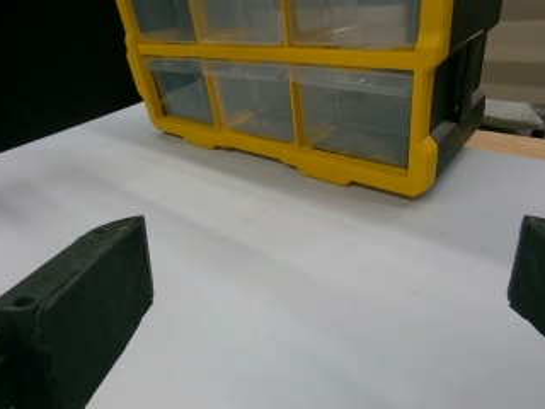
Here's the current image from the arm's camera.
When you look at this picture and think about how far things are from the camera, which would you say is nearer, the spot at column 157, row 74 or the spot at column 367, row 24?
The spot at column 367, row 24
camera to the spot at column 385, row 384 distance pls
17.9 centimeters
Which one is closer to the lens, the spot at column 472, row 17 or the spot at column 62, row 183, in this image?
The spot at column 472, row 17
